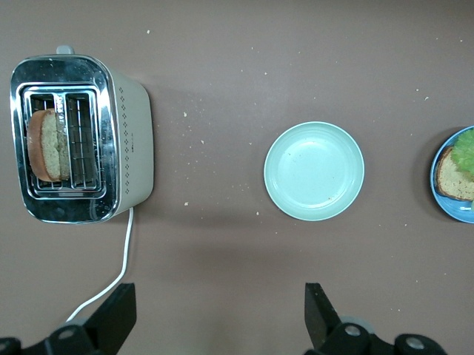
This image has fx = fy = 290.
Input: If someone wants the gripper to touch the toaster, which way, right or left, should they move it in the camera's view?
a) left b) right
Output: a) left
Input: Which side should I shove the toaster from, left or right, so it slides out of the frame across the more distant side edge?
a) left b) right
Output: a) left
